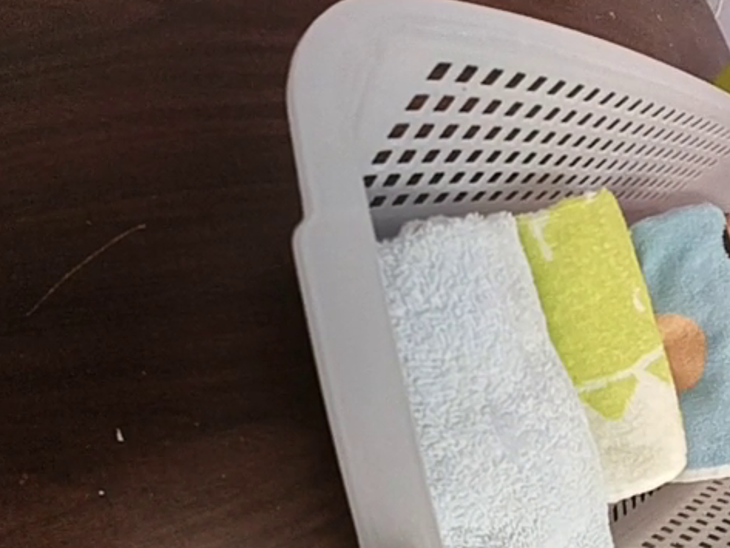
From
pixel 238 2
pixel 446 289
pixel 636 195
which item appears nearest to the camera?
pixel 446 289

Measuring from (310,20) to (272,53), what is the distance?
1.26 inches

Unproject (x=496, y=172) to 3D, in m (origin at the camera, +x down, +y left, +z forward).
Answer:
(-0.041, -0.052, 0.201)

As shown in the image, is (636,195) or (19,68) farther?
(636,195)

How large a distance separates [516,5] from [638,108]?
0.177 metres

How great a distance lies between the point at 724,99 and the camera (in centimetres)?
21.4

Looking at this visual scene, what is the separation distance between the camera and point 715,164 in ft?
0.873

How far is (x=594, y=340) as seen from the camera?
0.189 metres

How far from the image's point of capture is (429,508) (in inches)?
3.70

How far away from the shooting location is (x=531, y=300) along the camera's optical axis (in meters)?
0.181

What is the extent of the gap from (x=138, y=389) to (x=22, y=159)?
99mm

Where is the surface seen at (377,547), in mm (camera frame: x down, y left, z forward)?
(51, -2, 88)

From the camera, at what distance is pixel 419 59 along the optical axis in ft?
0.443

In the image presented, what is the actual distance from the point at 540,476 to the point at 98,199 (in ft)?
0.614

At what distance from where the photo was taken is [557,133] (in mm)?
189

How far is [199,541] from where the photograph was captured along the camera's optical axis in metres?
0.164

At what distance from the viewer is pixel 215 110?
0.207 m

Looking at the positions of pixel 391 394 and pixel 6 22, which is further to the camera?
pixel 6 22

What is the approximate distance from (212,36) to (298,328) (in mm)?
137

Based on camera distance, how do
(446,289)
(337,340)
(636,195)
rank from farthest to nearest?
1. (636,195)
2. (446,289)
3. (337,340)

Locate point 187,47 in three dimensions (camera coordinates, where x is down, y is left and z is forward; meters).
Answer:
(-0.101, 0.079, 0.208)

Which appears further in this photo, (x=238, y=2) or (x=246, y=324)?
(x=238, y=2)

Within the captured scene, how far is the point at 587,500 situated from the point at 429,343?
3.66 inches
